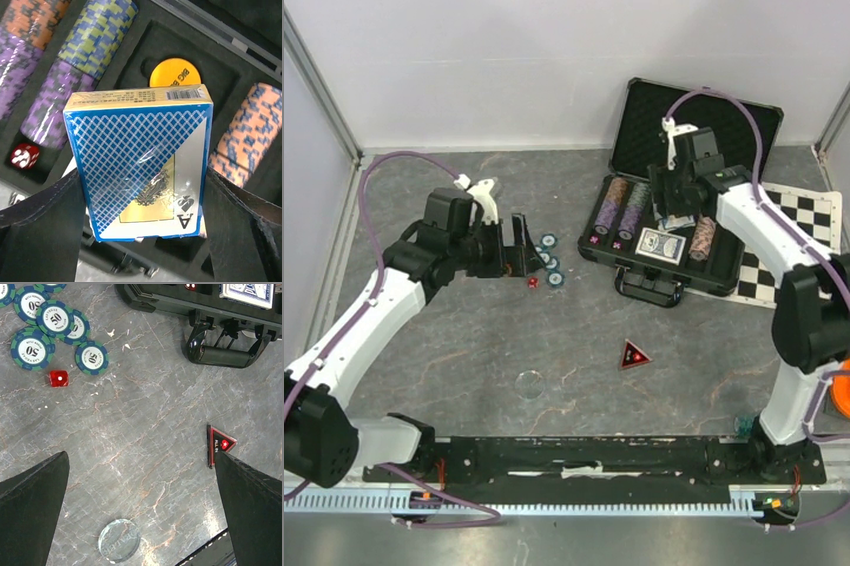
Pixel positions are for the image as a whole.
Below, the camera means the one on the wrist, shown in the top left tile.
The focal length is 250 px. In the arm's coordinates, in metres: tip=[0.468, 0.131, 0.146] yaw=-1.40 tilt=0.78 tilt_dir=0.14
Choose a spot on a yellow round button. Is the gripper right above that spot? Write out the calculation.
Yellow round button: pixel (174, 72)
Spot straight below the gripper: (144, 170)
Offset right in the image ≈ 0.028 m
Offset up in the image ≈ 0.070 m
Image right, in the arm's axes = (cos(yaw), sin(yaw)) = (cos(-1.40), sin(-1.40)) = (0.170, -0.985)
Image up, in the arm's axes = (-sin(yaw), cos(yaw)) = (0.985, 0.170)
Move = offset right * image right + offset up * image up = 0.028 * (0.170, -0.985) + 0.070 * (0.985, 0.170) = (0.074, -0.016) m
Goal = tip + move = (0.468, 0.131) + (0.074, -0.016) = (0.542, 0.115) m
Distance to move = sqrt(0.074^2 + (-0.016)^2) = 0.076 m
Lined up (within 0.02 m)? 0.076 >= 0.02, so no
